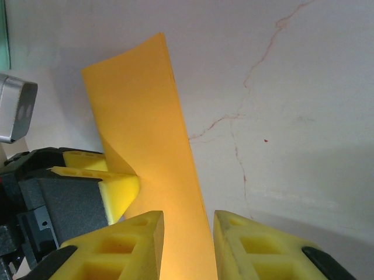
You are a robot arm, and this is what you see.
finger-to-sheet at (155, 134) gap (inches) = 3.5
